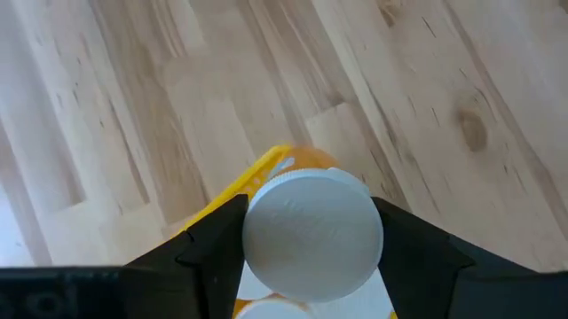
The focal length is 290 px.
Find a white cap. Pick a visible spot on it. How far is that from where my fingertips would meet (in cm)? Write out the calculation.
Where the fingertips would meet: at (312, 212), depth ≈ 11.0 cm
White cap: at (312, 229), depth ≈ 9.2 cm
Forward = object depth − fingertip depth = 9.2 − 11.0 = -1.8 cm
Right of the fingertips ≈ -0.2 cm
Down from the fingertips ≈ 0.3 cm
Distance = √(forward² + right² + down²) = √((-1.8)² + (-0.2)² + 0.3²) = 1.8 cm
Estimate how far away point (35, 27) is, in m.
0.242
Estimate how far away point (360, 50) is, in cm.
22.2
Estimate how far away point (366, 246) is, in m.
0.092
